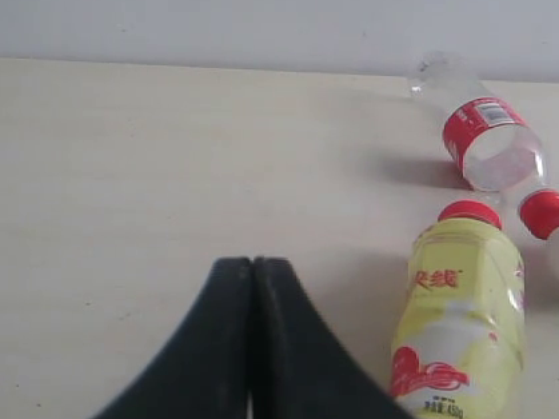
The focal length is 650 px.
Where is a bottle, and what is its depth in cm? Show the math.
Location: (459, 331)
Endpoints: (393, 341), (523, 340)
Size in the image = √((523 - 393)² + (341 - 340)²) = 130 px
Actual size ≈ 6.3 cm
Depth = focal length · actual size / size in the image = 650 · 6.3 / 130 = 31.5 cm
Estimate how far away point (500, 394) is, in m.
0.289
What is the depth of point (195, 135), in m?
0.564
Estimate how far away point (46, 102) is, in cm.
59.1
